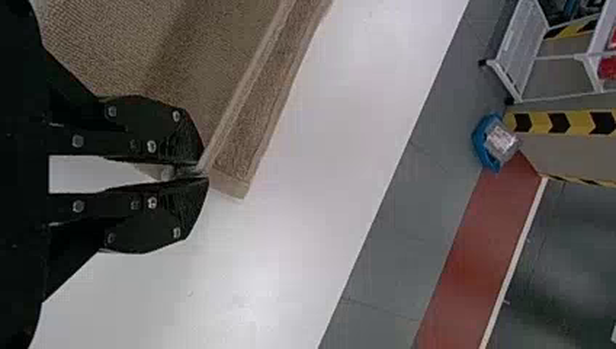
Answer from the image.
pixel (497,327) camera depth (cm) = 245
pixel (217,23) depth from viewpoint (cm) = 22
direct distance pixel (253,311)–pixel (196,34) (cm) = 24
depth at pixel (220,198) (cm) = 26
